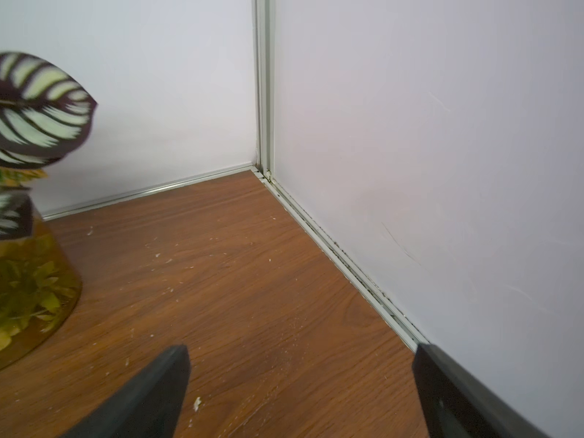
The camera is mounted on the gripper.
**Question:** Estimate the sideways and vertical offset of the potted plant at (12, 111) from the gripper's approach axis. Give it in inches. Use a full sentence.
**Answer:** In the gripper's own frame, pointing the fingers straight at the potted plant at (12, 111) calls for a shift of 7.2 in to the left and 3.0 in up.

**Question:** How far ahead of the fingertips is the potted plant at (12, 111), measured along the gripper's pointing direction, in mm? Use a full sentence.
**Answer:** The forward offset of the potted plant at (12, 111) from the gripper's fingertips along the gripper's pointing direction is 107 mm.

